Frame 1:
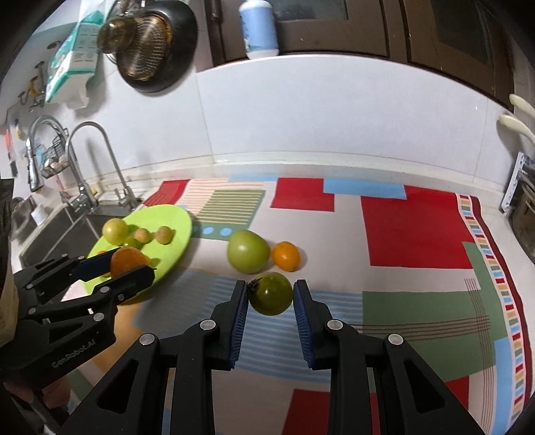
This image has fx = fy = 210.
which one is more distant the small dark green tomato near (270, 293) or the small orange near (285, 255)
The small orange lies farther out.
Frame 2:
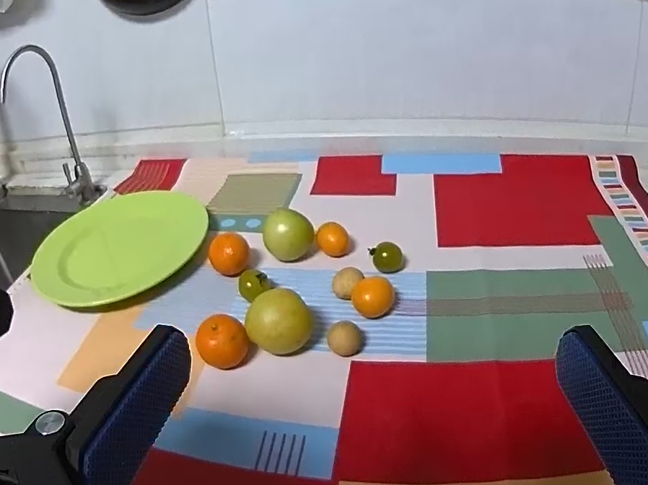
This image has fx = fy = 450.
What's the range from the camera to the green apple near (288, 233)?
Approximately 16.2 inches.
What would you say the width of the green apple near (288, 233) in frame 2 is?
Around 2.0 inches, I'd say.
